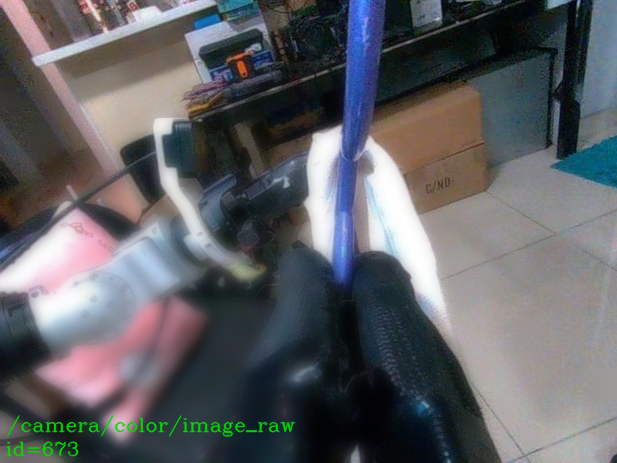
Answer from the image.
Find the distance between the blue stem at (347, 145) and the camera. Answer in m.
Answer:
0.088 meters.
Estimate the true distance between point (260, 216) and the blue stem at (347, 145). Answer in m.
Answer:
0.233 meters.
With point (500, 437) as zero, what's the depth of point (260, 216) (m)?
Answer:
-0.518 meters.
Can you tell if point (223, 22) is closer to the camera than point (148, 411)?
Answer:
No.
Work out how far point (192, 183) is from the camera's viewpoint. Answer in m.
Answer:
0.306 meters.
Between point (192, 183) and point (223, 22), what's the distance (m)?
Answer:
1.413 meters.
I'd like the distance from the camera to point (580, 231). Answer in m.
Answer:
1.183 meters.
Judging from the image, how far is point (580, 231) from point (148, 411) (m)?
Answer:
1.266 meters.
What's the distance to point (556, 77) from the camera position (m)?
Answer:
1.482 meters.
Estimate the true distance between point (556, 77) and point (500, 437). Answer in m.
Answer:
1.325 meters.
